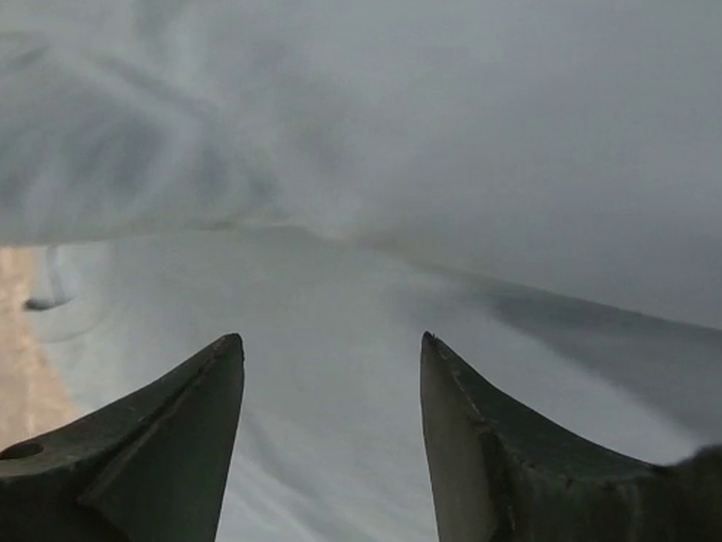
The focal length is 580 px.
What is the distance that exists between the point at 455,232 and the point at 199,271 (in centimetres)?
12.7

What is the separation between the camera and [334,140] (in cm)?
18.2

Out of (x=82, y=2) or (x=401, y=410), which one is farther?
(x=82, y=2)

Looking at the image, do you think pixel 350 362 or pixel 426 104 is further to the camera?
pixel 350 362

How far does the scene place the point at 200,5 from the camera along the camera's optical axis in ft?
0.656

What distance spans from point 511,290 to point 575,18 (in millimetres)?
70

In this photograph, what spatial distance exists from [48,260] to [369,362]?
0.227 m

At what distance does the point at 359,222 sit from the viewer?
0.610 feet

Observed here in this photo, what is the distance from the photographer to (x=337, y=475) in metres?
0.228

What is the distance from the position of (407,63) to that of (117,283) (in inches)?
7.87

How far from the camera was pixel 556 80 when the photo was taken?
5.41 inches

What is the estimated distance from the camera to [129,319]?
0.296 metres

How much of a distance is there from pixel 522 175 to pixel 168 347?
200 mm

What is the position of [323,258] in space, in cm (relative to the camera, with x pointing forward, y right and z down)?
(20.0, -1.3, -0.4)

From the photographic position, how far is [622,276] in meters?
0.142

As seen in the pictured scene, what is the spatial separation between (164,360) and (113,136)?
11.2 centimetres

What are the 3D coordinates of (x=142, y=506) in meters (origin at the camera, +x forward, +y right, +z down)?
(0.077, -0.030, 0.032)

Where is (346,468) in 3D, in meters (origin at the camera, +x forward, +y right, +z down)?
(0.223, -0.006, 0.077)

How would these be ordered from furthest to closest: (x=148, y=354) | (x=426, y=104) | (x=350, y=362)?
1. (x=148, y=354)
2. (x=350, y=362)
3. (x=426, y=104)

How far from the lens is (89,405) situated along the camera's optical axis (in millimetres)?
362

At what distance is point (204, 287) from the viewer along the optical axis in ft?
0.811

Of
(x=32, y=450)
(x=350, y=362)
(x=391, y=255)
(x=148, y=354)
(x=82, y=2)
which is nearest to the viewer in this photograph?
(x=32, y=450)
